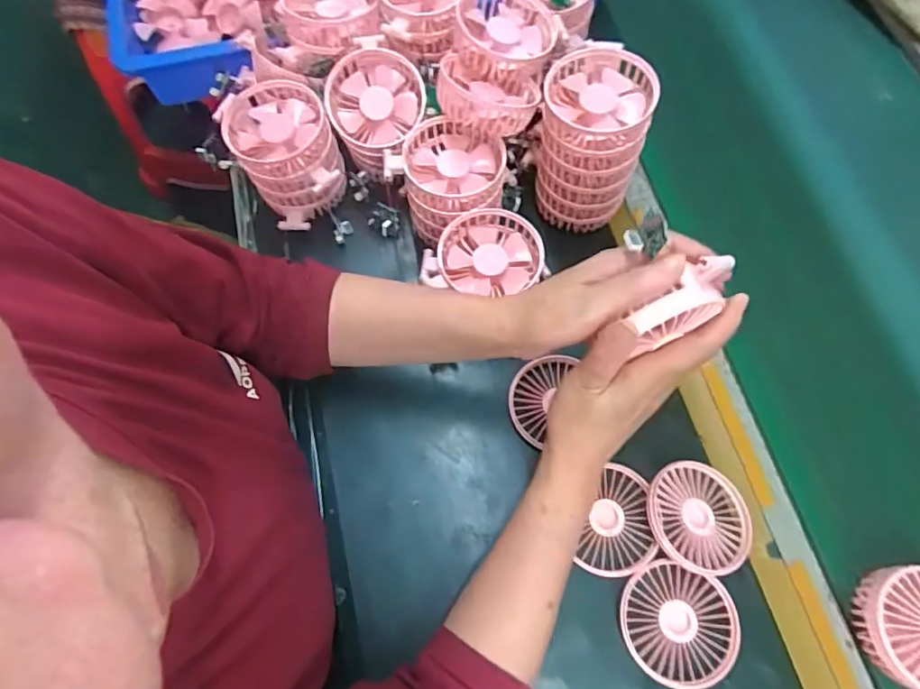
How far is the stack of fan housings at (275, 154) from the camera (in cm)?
52.1
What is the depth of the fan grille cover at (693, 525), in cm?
44.3
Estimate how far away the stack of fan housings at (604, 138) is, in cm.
50.0
